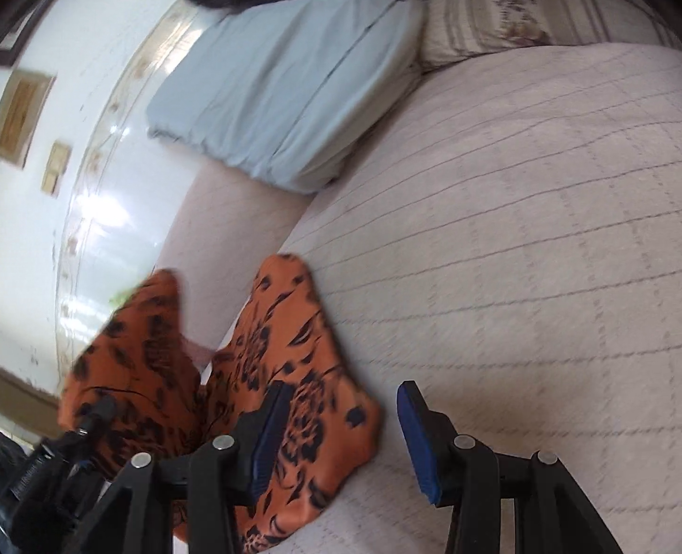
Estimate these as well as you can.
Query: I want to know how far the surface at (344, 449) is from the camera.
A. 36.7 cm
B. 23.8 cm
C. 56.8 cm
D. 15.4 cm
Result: D.
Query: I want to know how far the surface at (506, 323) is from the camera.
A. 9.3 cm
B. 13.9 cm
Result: B.
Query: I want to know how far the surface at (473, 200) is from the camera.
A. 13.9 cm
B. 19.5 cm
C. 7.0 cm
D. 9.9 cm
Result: B.
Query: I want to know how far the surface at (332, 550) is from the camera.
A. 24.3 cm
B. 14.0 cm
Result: B.
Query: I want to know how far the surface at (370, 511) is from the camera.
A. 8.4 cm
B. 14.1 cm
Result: B.
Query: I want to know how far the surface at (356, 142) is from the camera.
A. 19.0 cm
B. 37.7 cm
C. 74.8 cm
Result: B.
